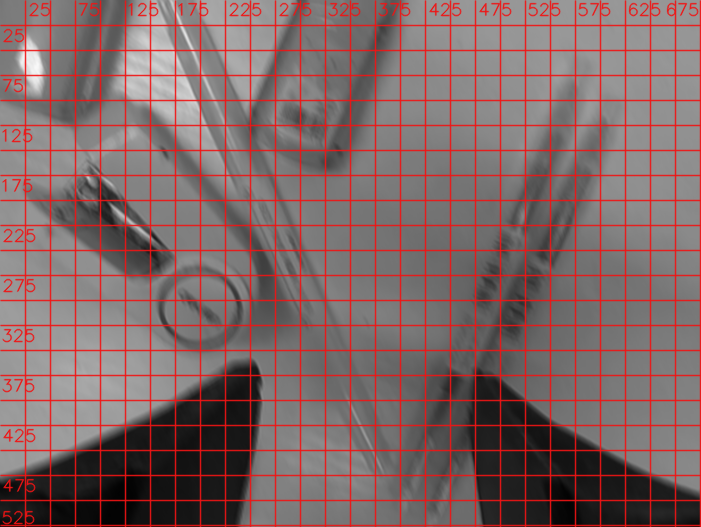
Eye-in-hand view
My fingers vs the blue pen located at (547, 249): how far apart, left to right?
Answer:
Right: 2.3 inches.
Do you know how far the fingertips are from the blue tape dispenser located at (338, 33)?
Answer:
3.6 inches.
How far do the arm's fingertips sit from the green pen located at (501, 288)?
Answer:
2.6 inches.
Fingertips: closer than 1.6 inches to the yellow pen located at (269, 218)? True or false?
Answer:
False.
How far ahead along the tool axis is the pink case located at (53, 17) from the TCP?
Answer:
2.7 inches.
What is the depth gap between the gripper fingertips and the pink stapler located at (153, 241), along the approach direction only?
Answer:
1.3 inches.
